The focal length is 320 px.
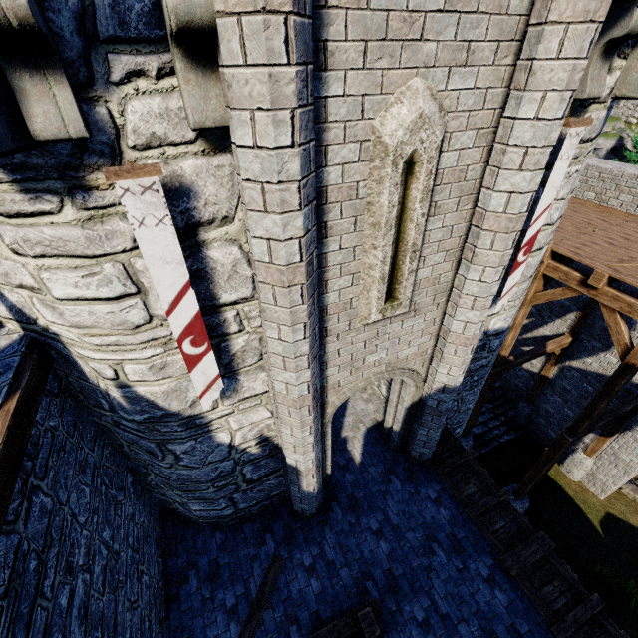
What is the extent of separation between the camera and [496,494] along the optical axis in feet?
23.0

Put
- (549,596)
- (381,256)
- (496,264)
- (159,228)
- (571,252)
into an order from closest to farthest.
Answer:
(159,228), (381,256), (496,264), (549,596), (571,252)

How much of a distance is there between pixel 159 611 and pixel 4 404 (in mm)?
4685

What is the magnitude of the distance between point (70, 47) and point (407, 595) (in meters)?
8.37

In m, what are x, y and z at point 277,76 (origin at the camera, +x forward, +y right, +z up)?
(2.12, -0.28, 1.62)

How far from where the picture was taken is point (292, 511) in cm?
689

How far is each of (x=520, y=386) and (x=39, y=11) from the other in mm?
17156

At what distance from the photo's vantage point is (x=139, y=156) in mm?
2545

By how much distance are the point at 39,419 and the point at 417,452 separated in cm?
693

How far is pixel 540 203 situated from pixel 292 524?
7.30 meters

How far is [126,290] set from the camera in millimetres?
3104

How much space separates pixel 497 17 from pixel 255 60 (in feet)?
8.42

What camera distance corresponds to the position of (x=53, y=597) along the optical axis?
10.2ft

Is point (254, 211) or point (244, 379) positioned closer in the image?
point (254, 211)

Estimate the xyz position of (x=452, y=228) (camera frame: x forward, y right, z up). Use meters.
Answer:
(4.32, 1.80, 1.22)

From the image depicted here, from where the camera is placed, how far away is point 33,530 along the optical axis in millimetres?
3090

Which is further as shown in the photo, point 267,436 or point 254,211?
point 267,436

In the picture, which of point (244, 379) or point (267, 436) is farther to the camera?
point (267, 436)

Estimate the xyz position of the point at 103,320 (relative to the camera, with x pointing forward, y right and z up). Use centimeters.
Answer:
(327, -221, -2)

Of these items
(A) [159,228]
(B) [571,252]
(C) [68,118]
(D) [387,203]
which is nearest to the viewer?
(C) [68,118]

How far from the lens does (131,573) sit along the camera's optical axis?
479 centimetres

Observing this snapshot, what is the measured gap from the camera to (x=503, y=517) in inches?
265

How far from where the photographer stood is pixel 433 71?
120 inches
